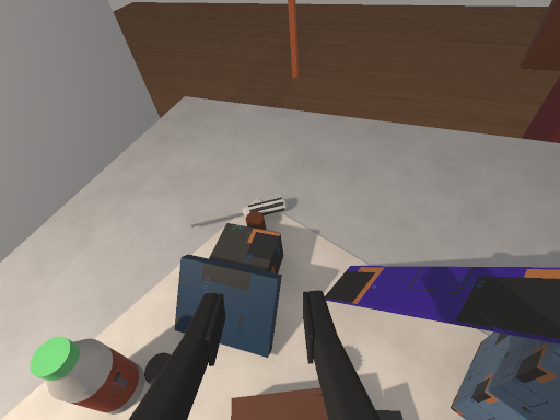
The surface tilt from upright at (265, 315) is 44°.
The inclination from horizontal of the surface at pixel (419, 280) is 47°.
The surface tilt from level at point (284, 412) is 0°.
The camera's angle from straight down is 41°.
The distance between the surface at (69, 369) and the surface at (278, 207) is 12 inches.
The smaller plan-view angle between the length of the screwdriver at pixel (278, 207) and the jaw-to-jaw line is 13°.
